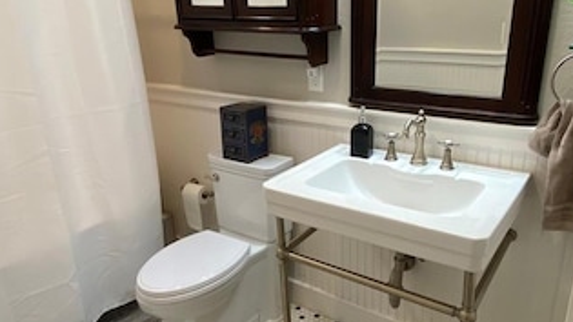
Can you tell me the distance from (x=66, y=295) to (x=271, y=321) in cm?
80

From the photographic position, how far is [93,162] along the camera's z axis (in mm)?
1787

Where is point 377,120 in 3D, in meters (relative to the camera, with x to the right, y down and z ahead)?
(0.30, -0.13, 1.56)

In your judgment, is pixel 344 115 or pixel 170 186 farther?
pixel 170 186

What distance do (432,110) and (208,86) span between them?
973mm

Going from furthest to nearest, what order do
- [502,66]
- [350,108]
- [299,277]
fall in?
[299,277] → [350,108] → [502,66]

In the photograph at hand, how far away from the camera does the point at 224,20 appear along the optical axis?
5.45ft

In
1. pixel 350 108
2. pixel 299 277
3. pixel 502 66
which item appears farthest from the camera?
pixel 299 277

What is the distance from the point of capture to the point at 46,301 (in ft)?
5.62

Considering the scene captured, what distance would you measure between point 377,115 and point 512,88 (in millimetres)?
419

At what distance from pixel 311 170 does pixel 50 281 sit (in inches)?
41.2

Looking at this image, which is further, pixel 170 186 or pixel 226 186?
pixel 170 186

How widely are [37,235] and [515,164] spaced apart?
1571 millimetres

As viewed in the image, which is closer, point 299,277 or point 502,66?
point 502,66

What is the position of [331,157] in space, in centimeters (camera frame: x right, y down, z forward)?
(15, -1, 153)

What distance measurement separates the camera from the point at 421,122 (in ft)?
4.64

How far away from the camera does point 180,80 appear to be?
2.09 metres

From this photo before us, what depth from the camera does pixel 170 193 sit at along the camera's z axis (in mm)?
2369

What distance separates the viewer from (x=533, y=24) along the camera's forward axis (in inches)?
48.1

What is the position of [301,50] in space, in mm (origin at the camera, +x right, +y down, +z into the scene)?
(54, -395, 1678)

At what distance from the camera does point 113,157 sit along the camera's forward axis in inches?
72.4

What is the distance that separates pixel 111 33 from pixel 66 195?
2.02ft

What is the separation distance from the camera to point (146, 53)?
7.16 ft
